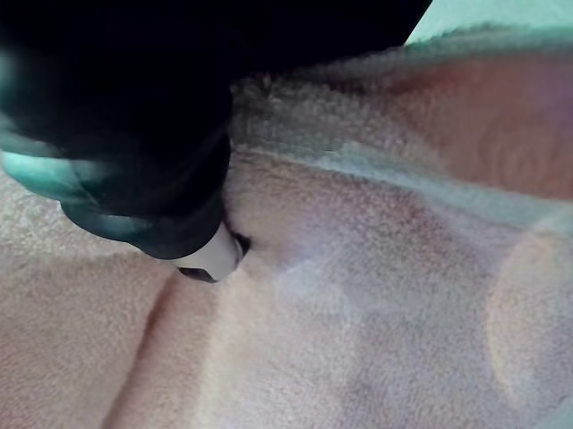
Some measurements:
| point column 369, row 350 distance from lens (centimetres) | 10.9 |
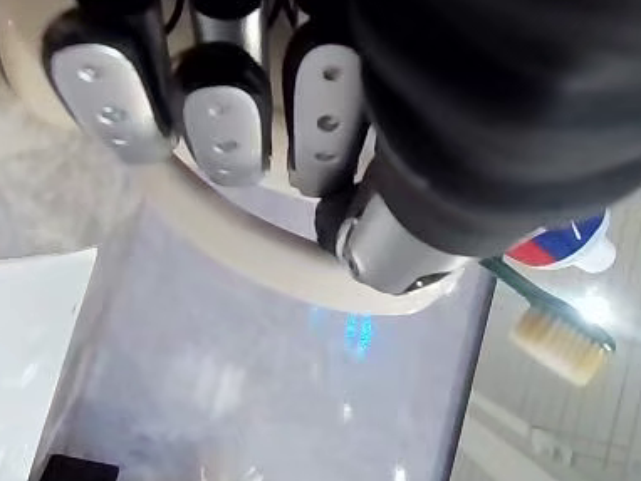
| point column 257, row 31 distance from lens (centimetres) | 9.4 |
